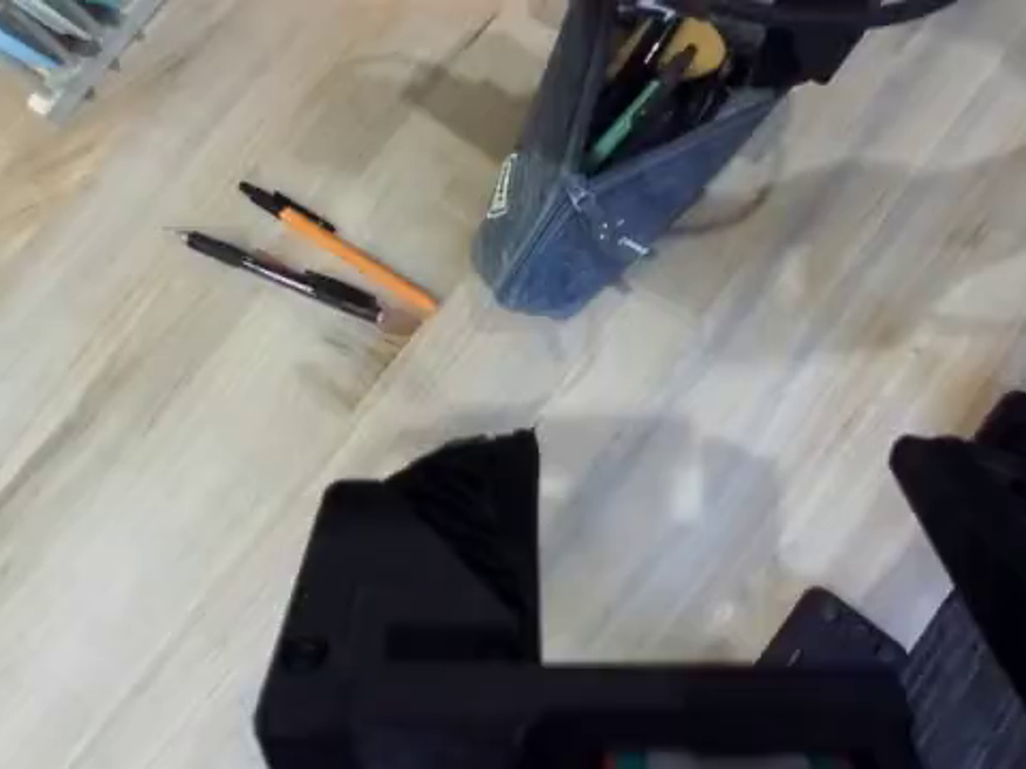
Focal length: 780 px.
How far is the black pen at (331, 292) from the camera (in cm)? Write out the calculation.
Real span: about 15.5 cm
Edge pixels: (183, 230), (416, 328)
Apparent span = sqrt((416 - 183)^2 + (328 - 230)^2) = 253 px
Depth = focal length * real span / apparent span = 780 * 15.5 / 253 = 47.8 cm
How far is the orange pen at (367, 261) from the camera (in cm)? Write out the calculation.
Real span: about 14.5 cm
Edge pixels: (242, 181), (436, 306)
Apparent span = sqrt((436 - 242)^2 + (306 - 181)^2) = 231 px
Depth = focal length * real span / apparent span = 780 * 14.5 / 231 = 49.0 cm
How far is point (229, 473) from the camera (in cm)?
47.3
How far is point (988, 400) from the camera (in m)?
0.488
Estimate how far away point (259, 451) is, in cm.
47.5
